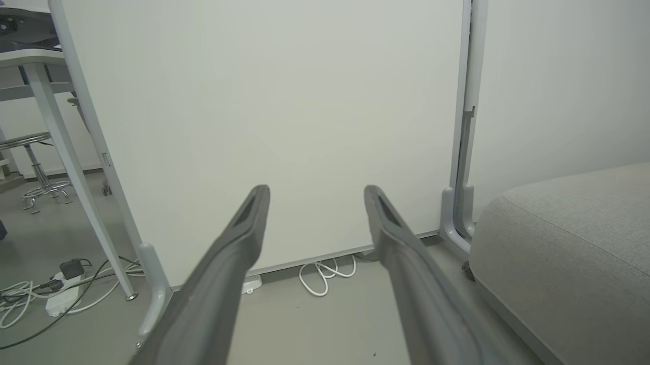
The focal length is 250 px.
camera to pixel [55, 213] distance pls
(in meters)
1.616 meters
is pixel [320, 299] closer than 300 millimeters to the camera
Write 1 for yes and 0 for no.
0
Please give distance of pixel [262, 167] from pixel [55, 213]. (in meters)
1.947 meters
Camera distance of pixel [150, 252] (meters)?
0.698 meters
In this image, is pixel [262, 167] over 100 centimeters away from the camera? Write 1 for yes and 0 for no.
0
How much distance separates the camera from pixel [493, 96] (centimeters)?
76.0 centimeters
